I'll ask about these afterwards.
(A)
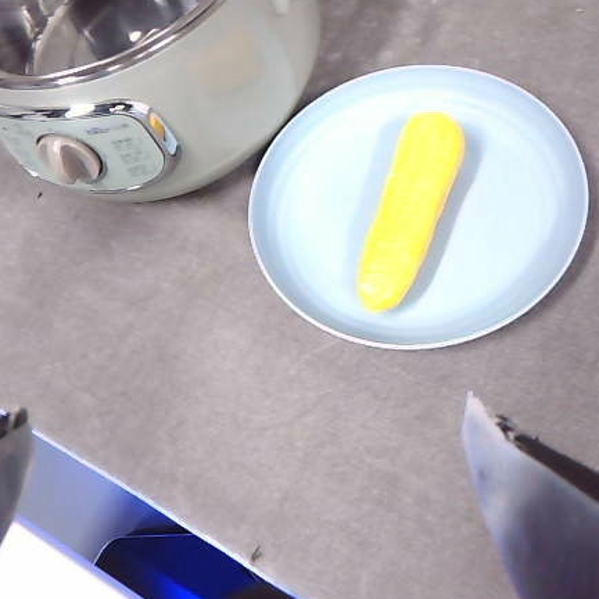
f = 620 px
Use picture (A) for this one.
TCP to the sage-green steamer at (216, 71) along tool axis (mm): 270
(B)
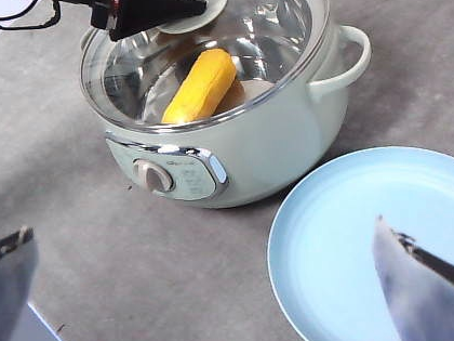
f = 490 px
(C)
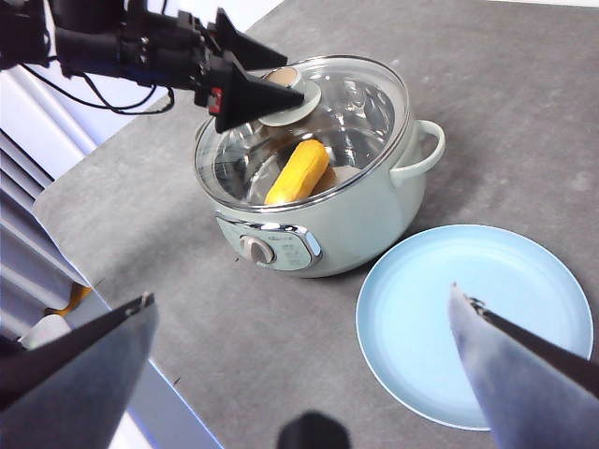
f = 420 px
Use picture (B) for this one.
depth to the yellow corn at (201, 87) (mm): 486
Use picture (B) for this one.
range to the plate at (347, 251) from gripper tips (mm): 312
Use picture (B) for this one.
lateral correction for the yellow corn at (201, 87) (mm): 7 to the left
